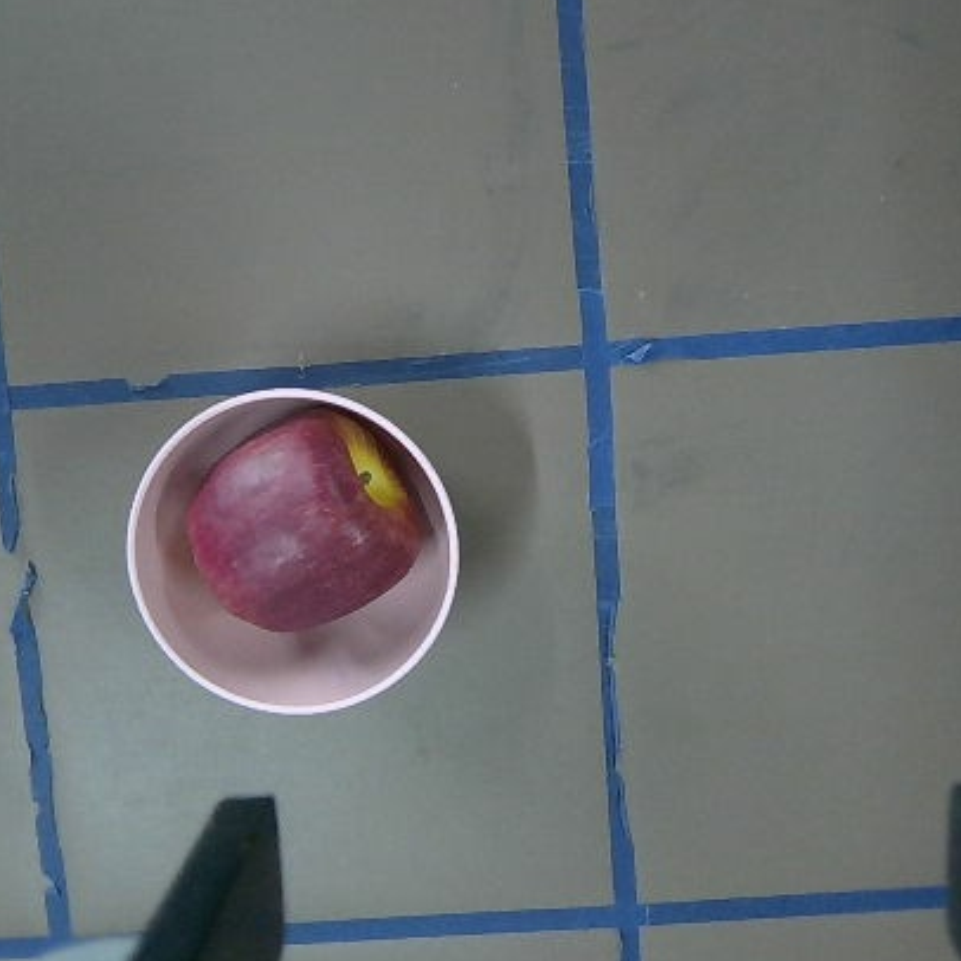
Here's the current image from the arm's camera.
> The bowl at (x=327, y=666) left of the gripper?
yep
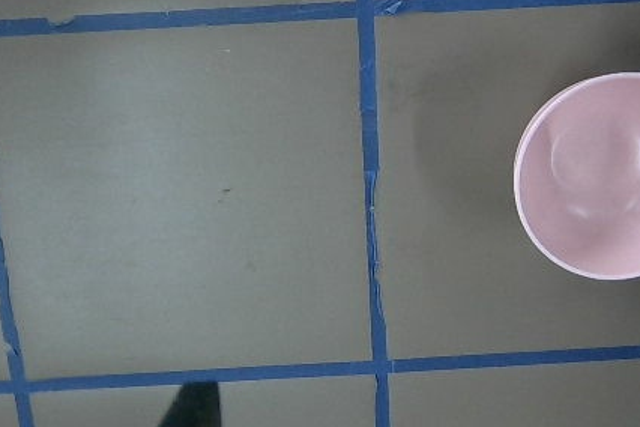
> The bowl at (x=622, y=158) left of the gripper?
nope
